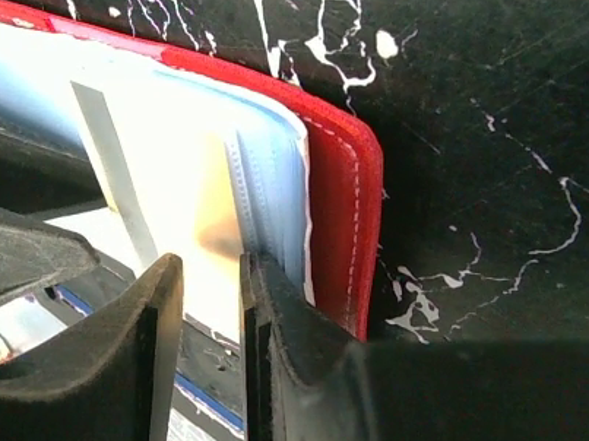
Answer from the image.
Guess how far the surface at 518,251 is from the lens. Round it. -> The camera is 10 centimetres from the surface at 518,251.
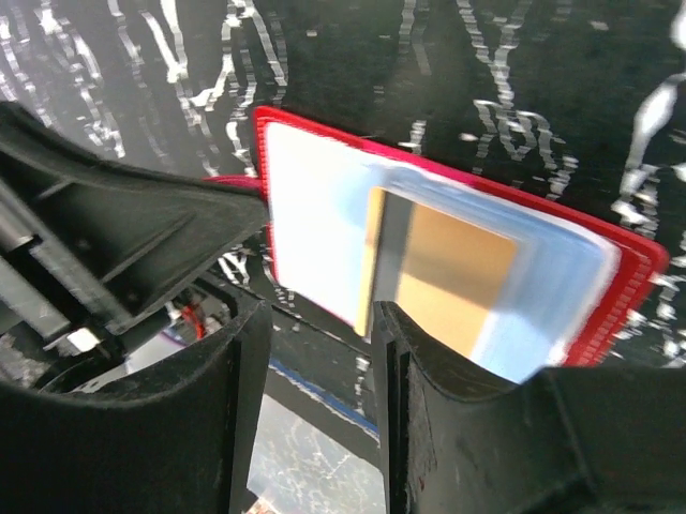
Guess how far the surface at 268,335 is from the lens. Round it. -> The camera is 15 centimetres from the surface at 268,335.
